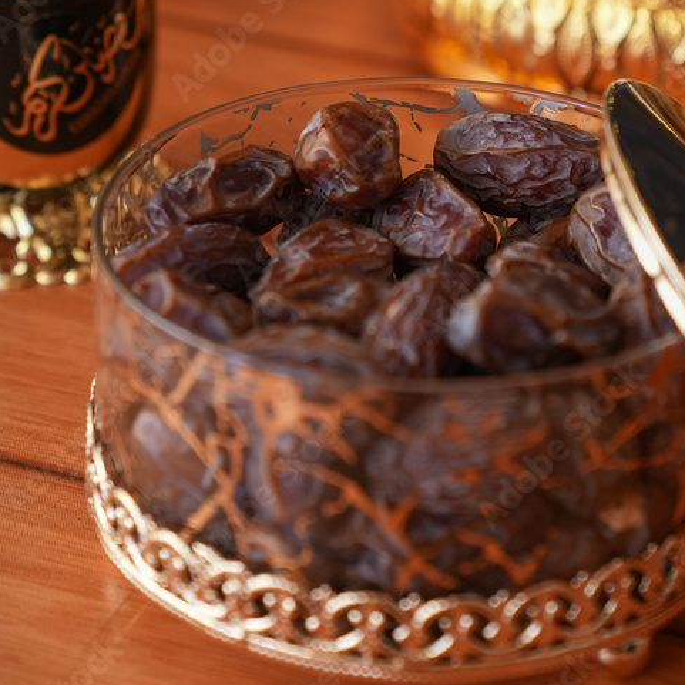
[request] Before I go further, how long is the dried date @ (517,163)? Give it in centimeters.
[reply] 4.1 cm
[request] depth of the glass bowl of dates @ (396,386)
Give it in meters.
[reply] 0.446 m
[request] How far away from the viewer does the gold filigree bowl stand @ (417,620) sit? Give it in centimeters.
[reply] 46.4 cm
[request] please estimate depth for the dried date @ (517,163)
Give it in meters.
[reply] 0.543 m
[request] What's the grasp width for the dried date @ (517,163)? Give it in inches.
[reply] 1.0 in
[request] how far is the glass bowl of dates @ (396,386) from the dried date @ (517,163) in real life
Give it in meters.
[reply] 0.109 m
